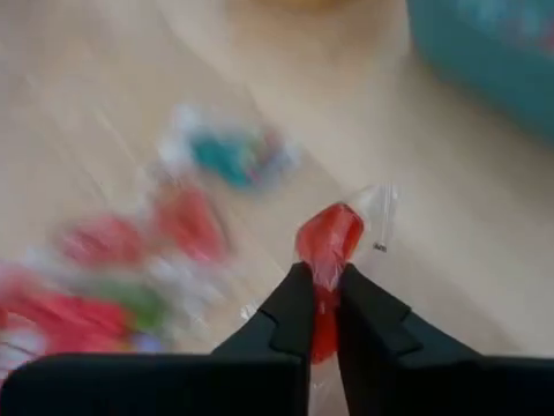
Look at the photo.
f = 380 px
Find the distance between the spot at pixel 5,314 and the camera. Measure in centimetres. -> 18.5 centimetres
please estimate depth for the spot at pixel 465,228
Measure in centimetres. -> 15.5 centimetres
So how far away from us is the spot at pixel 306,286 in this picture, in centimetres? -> 8.7 centimetres
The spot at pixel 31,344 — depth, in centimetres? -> 17.3 centimetres
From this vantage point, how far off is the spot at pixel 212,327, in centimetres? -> 16.4 centimetres
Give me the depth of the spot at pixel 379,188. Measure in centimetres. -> 17.1 centimetres
